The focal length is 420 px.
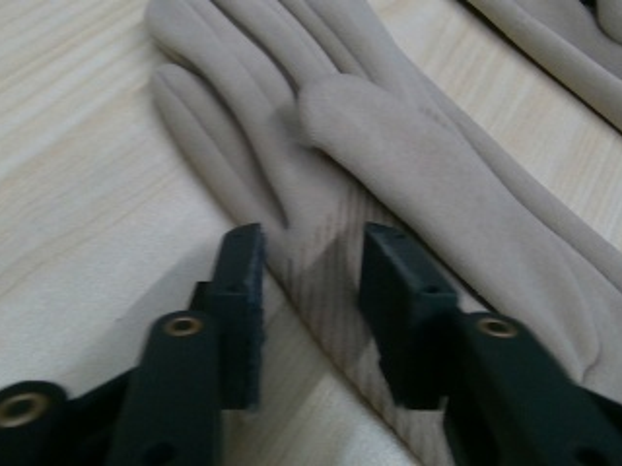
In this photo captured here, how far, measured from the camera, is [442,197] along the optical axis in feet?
0.359

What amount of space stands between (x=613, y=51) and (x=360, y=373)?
17.5cm

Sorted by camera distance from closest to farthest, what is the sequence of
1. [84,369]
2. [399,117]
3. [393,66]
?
[84,369] < [399,117] < [393,66]

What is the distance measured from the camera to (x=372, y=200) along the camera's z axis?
114mm

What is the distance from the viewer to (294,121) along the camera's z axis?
0.115 meters

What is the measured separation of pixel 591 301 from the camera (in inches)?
4.53

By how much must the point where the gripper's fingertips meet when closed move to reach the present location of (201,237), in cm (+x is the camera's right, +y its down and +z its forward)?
(-3.1, -0.5, 0.2)

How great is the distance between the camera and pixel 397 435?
0.098 m

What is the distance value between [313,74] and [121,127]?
5.9cm

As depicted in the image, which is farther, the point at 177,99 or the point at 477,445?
the point at 177,99

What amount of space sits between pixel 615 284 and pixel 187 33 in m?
0.139

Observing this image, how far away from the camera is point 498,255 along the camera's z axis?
0.108m

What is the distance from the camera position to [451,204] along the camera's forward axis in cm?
11.0

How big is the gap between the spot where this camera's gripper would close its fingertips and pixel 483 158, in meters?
0.067

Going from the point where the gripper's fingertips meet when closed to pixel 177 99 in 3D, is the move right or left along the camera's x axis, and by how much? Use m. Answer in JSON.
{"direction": "left", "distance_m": 0.037}

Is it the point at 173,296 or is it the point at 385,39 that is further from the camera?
the point at 385,39

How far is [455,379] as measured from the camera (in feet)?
0.230

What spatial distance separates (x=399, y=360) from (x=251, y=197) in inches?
2.00

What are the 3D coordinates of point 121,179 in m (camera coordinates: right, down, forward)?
(-0.054, -0.015, 0.115)

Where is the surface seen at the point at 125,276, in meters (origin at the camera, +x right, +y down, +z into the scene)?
(-0.048, 0.011, 0.106)

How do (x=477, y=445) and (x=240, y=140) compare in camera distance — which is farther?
(x=240, y=140)

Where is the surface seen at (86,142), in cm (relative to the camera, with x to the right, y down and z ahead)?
(-6.5, -2.6, 11.7)

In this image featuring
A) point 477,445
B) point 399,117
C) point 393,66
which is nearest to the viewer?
point 477,445

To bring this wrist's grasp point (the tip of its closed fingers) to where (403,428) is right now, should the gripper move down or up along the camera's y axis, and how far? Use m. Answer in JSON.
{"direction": "down", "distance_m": 0.037}

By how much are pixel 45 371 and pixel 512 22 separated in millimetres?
203

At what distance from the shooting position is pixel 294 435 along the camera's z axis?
0.336ft

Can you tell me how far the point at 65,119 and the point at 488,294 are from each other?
0.125m
